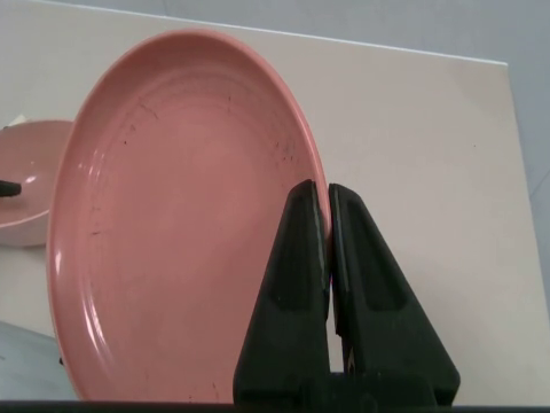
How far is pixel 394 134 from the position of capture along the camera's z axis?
52.9cm

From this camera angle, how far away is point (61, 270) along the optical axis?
19.3 cm

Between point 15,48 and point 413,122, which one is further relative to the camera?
point 15,48

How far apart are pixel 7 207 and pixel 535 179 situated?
84.3cm

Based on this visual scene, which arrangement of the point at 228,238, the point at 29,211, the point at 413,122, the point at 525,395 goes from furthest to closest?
the point at 413,122 > the point at 29,211 > the point at 525,395 > the point at 228,238

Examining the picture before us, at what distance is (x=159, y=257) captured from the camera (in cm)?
17.9

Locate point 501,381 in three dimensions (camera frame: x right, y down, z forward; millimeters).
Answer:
(195, 151, 309)

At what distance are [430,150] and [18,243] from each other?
1.620 ft

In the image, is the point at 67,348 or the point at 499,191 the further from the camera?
the point at 499,191

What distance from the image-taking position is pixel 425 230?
424 millimetres

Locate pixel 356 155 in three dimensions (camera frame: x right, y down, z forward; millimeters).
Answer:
(113, -70, 508)

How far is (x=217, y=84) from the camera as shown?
16.0 centimetres

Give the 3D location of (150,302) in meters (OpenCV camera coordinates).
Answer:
(-0.058, 0.045, 0.178)

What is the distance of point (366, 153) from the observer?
0.51 meters

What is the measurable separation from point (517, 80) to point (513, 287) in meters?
0.38

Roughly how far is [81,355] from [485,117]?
0.56 metres

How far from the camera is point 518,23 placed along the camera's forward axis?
51.7cm

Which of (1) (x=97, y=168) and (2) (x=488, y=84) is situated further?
(2) (x=488, y=84)

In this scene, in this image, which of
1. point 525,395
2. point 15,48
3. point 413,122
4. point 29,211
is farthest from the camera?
point 15,48

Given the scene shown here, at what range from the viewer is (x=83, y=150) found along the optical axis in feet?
0.65

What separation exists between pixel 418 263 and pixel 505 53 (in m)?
0.39

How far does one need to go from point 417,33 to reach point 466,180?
0.26 m

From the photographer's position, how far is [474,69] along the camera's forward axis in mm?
572
